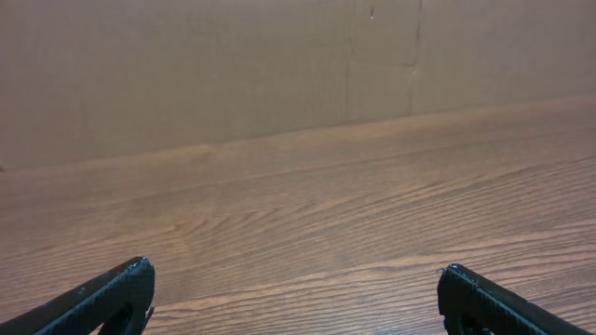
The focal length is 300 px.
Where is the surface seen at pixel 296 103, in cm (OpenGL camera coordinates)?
(-0.6, 13.1, -60.9)

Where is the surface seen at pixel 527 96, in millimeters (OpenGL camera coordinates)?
(535, 170, -701)

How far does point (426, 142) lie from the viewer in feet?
1.802

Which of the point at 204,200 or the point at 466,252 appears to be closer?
the point at 466,252

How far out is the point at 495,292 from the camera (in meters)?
0.072

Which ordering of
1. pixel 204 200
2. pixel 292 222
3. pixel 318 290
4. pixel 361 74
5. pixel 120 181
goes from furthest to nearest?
pixel 361 74 → pixel 120 181 → pixel 204 200 → pixel 292 222 → pixel 318 290

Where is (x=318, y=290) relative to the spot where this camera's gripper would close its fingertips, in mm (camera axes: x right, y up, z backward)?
(20, -83, -194)

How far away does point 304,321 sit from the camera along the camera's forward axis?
26.3 cm

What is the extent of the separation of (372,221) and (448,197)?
4.59 inches

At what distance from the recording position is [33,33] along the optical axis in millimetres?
474

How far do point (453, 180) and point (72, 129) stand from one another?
65.7cm

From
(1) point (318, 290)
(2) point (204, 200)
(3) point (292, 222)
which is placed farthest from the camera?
(2) point (204, 200)

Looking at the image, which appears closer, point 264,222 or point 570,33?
point 264,222

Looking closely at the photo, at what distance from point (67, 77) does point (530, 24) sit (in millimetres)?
897

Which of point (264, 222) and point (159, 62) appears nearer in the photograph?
point (264, 222)

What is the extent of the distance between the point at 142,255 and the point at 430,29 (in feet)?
2.061

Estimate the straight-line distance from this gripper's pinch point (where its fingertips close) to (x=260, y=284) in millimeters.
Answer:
224

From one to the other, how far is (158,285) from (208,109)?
1.182 feet

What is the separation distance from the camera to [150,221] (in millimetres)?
401

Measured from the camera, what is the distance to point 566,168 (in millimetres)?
443

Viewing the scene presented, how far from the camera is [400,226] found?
0.361 m

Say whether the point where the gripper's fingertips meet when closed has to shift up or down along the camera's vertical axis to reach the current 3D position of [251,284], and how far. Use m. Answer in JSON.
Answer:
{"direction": "down", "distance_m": 0.082}

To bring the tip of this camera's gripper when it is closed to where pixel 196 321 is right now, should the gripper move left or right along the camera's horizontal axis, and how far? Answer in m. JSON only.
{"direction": "left", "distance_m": 0.091}

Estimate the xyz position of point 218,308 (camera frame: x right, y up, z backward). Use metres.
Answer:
(-0.075, -0.130, -0.279)

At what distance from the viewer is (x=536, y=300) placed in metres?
0.266

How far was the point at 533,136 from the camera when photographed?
1.781ft

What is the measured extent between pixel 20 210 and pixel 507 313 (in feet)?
1.946
